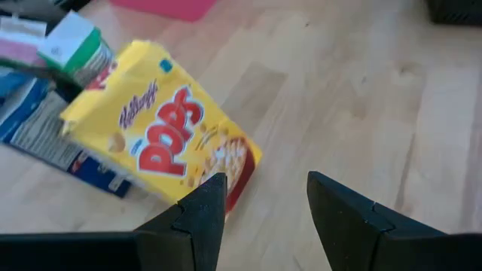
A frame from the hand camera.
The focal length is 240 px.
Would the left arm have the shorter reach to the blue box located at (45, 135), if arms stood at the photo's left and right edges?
yes
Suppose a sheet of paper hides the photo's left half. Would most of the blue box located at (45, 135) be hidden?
yes
